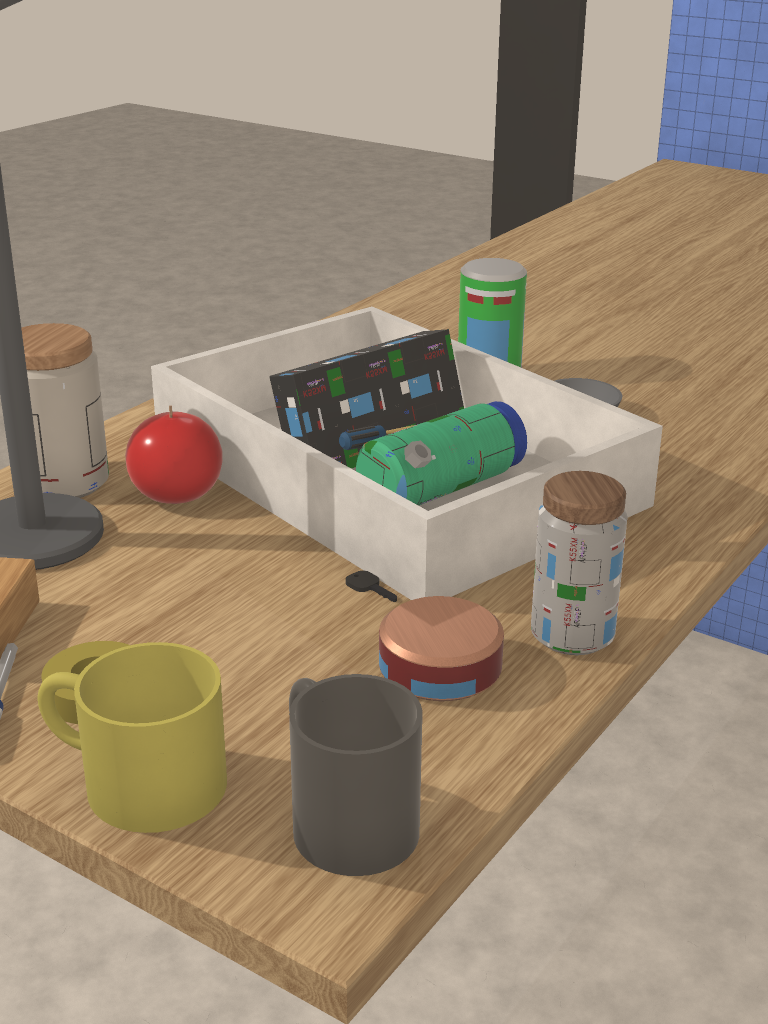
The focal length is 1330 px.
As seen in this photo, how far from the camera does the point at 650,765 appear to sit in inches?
87.80

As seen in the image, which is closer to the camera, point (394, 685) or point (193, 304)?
point (394, 685)

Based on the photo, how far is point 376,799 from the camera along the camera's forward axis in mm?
722

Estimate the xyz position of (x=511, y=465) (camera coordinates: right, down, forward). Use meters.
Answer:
(0.112, -0.041, 1.173)

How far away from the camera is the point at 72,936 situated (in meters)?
1.89

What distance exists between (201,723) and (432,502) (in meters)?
0.42

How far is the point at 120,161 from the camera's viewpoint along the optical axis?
19.477 feet

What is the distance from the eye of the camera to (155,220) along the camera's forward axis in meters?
5.11

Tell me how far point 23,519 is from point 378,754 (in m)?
0.47

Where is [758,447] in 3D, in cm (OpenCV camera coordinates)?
(35.0, -6.0, 124.6)

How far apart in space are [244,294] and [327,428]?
3286 mm

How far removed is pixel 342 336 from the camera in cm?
133.9

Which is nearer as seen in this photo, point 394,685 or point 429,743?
point 394,685

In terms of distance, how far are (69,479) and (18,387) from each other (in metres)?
0.13

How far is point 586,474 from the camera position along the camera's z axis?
0.92 meters

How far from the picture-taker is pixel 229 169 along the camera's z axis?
19.094ft

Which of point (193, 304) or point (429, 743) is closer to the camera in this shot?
point (429, 743)
